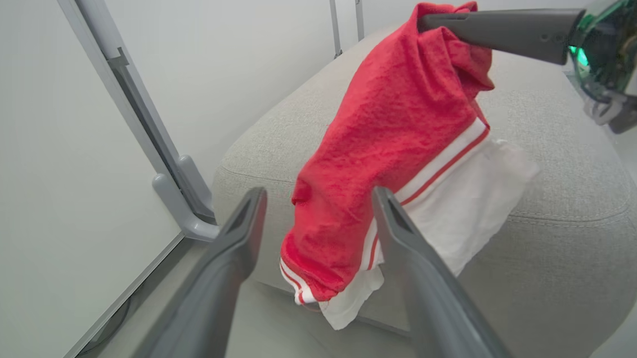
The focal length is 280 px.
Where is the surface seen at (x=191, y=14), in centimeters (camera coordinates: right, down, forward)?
(-30.8, -40.0, 66.0)

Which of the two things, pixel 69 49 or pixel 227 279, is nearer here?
pixel 227 279

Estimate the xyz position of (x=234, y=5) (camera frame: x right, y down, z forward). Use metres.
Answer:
(-0.239, -0.501, 0.779)

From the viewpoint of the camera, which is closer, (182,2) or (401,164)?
(401,164)

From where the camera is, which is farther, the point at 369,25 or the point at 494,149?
the point at 369,25

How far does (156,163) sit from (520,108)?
2.291ft

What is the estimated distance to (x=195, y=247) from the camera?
77.2cm

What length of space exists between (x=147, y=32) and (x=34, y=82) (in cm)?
23.6

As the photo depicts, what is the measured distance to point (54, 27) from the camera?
43.2cm

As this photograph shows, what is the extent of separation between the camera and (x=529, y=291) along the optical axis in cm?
25.3

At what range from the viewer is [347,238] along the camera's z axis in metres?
0.199

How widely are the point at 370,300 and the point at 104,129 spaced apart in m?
0.566

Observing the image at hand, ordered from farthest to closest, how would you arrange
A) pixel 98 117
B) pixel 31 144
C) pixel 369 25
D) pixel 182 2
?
pixel 369 25
pixel 182 2
pixel 98 117
pixel 31 144

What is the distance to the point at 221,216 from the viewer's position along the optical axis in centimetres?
44.4

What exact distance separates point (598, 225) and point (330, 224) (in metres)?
0.243

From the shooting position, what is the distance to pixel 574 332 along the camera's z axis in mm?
259

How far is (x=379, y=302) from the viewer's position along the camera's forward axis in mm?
367

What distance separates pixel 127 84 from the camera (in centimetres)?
55.4

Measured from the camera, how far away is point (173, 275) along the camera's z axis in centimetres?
70.5

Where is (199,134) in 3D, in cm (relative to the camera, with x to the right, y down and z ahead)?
(-31.2, -11.8, 73.0)

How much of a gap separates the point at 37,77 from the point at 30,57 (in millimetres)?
31

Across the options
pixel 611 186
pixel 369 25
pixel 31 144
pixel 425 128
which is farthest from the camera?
pixel 369 25

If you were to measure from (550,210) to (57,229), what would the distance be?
70.6cm
